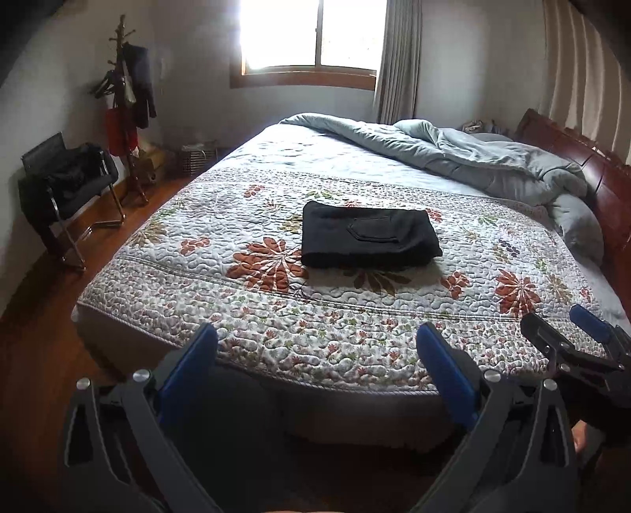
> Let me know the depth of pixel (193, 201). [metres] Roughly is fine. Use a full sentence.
From the viewpoint of this photo, pixel (193, 201) is 0.70 m away.
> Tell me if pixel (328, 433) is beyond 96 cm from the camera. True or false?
false
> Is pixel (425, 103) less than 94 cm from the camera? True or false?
false
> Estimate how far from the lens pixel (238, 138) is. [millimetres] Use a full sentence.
From the viewpoint of this photo, pixel (238, 138) is 2189 mm away.
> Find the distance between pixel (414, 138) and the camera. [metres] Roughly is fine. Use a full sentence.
Seen from the camera, pixel (414, 138) lies at a depth of 1.25 m.
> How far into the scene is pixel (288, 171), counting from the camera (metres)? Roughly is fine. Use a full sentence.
The distance from the camera to pixel (288, 171) is 0.94 m.
